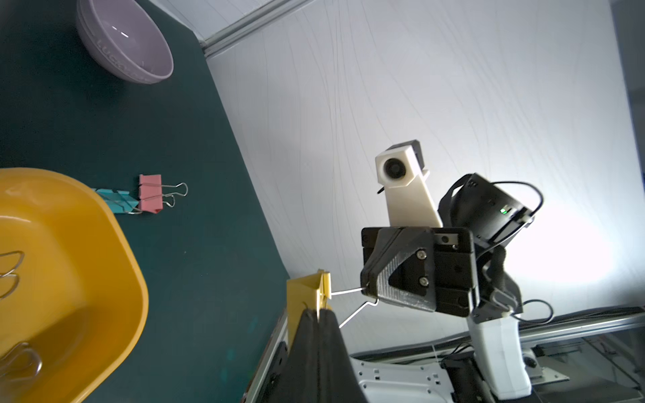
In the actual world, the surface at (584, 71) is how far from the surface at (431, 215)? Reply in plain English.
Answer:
The surface at (584, 71) and the surface at (431, 215) are 647 mm apart.
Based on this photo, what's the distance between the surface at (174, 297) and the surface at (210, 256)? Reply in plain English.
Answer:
The real-world distance between the surface at (174, 297) and the surface at (210, 256) is approximately 92 mm.
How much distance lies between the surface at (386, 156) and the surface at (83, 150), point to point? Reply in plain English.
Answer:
As the crow flies, the surface at (386, 156) to the surface at (83, 150) is 343 mm.
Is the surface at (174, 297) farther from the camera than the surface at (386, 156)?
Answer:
Yes
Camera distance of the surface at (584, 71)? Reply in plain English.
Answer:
The depth at the surface at (584, 71) is 511 mm.
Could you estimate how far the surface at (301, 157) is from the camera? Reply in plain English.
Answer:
Looking through the camera, the surface at (301, 157) is about 663 mm away.
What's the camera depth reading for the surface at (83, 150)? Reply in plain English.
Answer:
From the viewpoint of this photo, the surface at (83, 150) is 265 mm away.
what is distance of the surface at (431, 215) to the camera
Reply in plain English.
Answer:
The surface at (431, 215) has a depth from the camera of 207 mm.
